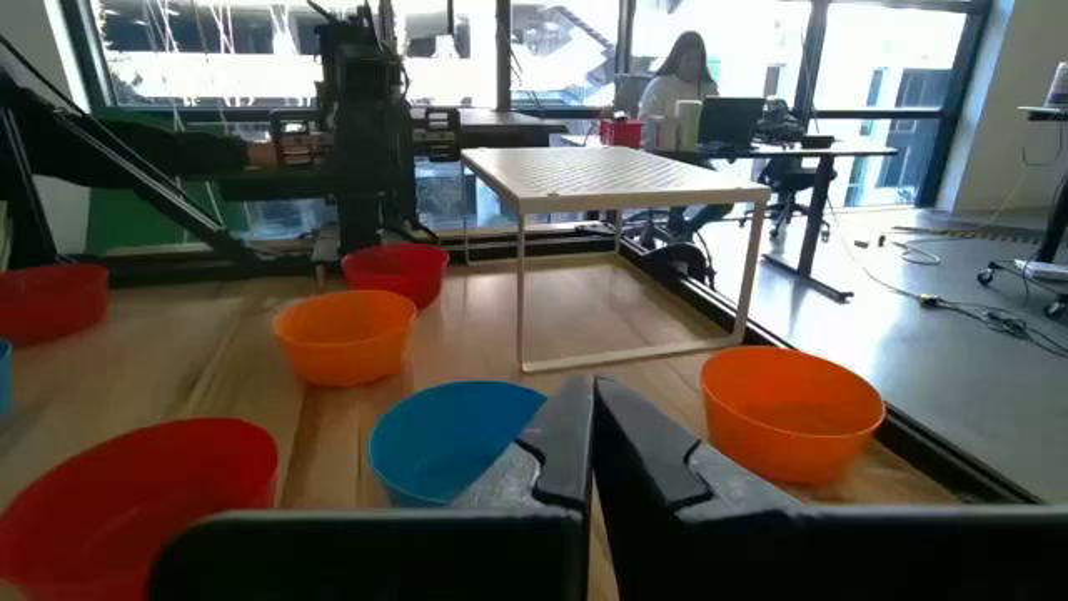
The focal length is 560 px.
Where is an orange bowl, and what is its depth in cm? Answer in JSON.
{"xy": [795, 411], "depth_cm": 41.7}
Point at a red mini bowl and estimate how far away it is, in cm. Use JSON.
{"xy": [54, 294], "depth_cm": 53.3}
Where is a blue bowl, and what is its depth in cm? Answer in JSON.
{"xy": [443, 434], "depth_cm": 37.2}
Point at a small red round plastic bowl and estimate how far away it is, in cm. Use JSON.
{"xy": [94, 518], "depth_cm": 30.0}
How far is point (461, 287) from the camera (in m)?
0.675
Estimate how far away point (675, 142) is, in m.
2.494
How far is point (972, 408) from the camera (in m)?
1.810
